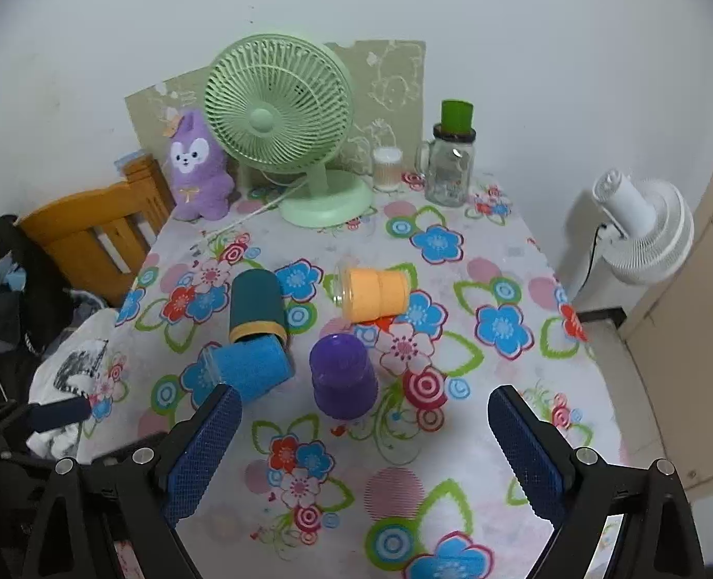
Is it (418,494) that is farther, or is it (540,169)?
(540,169)

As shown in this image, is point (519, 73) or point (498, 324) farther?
point (519, 73)

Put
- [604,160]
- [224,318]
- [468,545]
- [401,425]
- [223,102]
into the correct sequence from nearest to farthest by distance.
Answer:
[468,545] < [401,425] < [223,102] < [224,318] < [604,160]

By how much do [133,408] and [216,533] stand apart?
0.659ft

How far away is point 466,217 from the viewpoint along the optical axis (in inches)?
20.64

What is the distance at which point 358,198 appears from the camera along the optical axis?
0.548 meters

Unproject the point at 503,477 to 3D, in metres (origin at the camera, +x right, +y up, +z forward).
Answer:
(0.147, -0.188, 0.254)

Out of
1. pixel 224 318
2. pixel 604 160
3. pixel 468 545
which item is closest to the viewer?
pixel 468 545

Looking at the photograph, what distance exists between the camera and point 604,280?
3.200 feet

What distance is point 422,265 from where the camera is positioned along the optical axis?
0.452 metres

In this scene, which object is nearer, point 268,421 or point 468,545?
point 468,545

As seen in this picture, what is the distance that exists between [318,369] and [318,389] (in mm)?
30

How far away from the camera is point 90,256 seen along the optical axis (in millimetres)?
689

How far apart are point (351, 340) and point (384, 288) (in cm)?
9.8

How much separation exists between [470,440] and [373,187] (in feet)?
1.581

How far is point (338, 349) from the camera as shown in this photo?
277 millimetres

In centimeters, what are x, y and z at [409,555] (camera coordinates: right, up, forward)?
(4.8, -24.5, 21.4)

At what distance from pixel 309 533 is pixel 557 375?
328 millimetres

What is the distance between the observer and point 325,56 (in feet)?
0.959

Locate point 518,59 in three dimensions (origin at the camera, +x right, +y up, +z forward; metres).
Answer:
(0.308, 0.451, 0.439)

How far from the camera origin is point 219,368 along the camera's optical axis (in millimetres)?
286

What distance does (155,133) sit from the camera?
51.5cm

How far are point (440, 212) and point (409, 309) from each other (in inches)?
8.85
